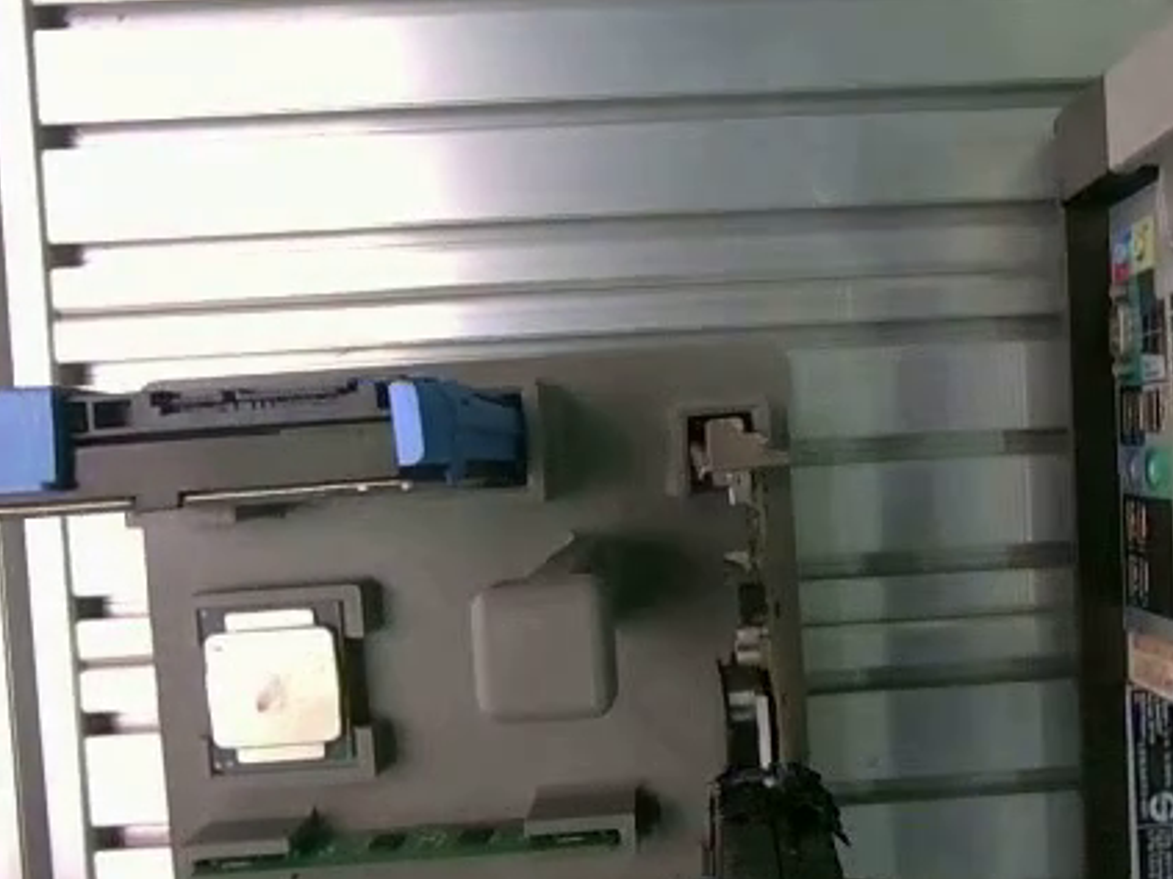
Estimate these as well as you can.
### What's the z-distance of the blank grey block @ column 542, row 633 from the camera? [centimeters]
23.0

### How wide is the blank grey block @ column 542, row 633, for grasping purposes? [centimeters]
2.9

